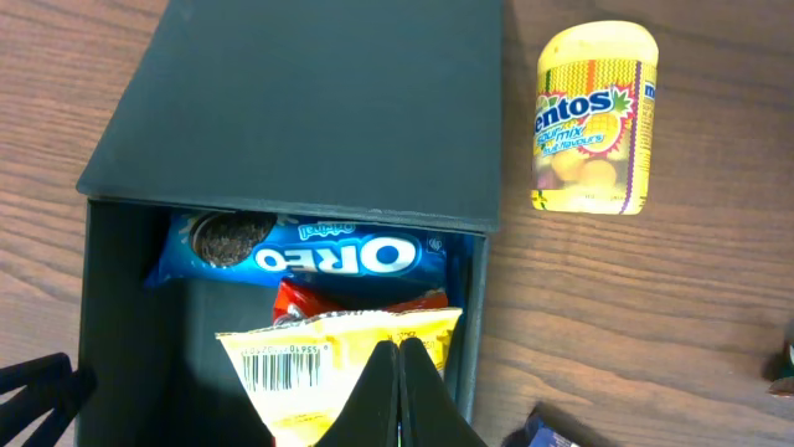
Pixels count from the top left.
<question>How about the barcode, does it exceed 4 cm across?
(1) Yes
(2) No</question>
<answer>2</answer>
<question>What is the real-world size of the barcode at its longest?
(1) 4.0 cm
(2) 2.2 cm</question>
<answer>1</answer>
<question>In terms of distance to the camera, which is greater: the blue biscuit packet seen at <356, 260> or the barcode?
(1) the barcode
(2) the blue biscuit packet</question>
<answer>2</answer>
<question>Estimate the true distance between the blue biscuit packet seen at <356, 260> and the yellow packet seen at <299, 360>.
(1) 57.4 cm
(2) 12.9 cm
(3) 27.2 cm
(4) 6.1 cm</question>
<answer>4</answer>
